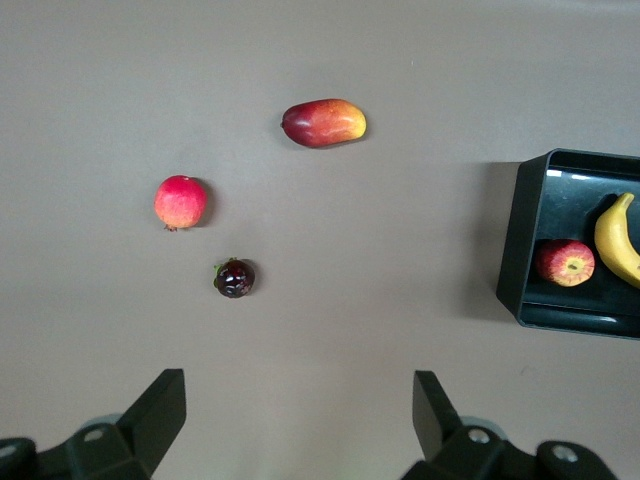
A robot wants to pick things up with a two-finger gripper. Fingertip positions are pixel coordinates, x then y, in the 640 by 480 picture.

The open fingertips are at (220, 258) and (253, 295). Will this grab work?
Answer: Yes

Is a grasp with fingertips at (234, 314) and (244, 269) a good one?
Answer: No

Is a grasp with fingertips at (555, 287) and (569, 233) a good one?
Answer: Yes

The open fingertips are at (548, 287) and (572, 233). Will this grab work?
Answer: Yes

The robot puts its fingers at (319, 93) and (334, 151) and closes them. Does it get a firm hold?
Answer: Yes

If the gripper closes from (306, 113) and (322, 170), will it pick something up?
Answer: No

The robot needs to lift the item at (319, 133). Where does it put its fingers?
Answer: [[318, 95], [329, 152]]

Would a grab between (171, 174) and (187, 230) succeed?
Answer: Yes

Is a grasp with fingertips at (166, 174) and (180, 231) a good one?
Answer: Yes

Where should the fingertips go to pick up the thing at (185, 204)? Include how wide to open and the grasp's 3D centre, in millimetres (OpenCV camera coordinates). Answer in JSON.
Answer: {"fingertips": [[177, 172], [186, 231]], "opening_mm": 90, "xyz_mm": [-215, -65, 590]}

